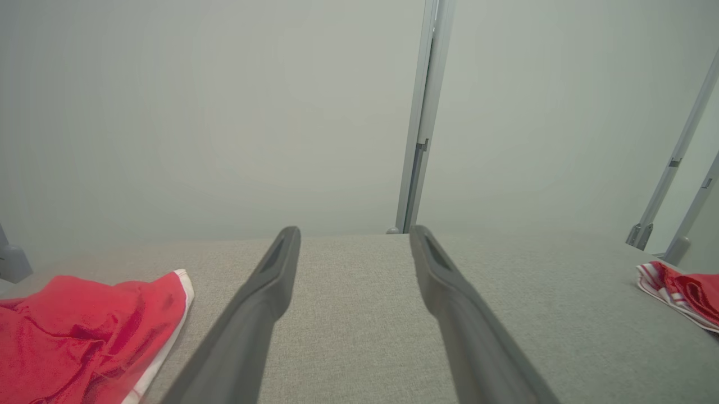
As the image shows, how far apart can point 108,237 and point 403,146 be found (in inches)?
29.92

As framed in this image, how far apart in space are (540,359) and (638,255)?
1.432 ft

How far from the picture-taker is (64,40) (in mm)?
482

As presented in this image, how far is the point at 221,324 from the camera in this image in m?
0.064

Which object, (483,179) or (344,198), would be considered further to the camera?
(483,179)

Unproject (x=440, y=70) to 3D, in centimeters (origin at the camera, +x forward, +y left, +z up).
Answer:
(67.8, -19.7, 35.7)

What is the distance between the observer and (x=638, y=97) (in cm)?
81.9

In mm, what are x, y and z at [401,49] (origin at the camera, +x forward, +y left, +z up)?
(635, -94, 384)

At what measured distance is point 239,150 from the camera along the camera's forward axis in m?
0.642

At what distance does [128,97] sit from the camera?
547mm

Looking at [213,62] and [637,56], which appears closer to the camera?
[213,62]

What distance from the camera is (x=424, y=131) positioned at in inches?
28.86

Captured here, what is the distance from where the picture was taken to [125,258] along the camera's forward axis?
0.383 m

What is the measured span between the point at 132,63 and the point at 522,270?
2.621 feet

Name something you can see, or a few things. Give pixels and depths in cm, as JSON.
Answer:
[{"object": "grey post", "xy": [418, 141], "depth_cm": 74.3}, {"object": "crumpled red garment", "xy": [83, 330], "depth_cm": 20.1}]

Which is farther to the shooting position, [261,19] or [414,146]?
[414,146]

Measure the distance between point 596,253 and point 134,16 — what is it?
3.152ft

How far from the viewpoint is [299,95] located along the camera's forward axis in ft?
2.054
